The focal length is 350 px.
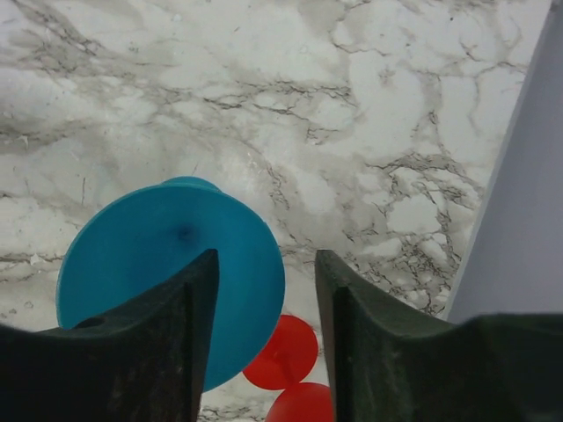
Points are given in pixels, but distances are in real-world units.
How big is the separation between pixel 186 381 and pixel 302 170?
0.749 ft

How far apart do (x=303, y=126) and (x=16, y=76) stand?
0.711 feet

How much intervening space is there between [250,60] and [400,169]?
166 millimetres

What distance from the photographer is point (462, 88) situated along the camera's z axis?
32.7 centimetres

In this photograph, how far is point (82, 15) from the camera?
0.250m

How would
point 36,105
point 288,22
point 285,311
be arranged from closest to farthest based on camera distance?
point 36,105 < point 288,22 < point 285,311

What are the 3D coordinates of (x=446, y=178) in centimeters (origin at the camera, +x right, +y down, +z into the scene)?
(16.0, -3.4, 33.7)

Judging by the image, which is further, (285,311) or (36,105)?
(285,311)

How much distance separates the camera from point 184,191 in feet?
0.413

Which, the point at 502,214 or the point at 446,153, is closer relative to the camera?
the point at 446,153

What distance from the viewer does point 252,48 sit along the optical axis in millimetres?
280

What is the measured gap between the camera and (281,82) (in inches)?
11.37

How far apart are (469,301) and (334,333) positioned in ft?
1.065

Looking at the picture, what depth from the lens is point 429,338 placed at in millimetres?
44

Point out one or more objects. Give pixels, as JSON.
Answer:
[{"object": "blue wine glass", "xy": [171, 264]}]

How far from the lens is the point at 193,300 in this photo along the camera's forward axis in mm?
101

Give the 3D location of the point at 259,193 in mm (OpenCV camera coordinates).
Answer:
(-20, -16, 298)

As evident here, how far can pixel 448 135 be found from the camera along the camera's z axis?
0.331 meters
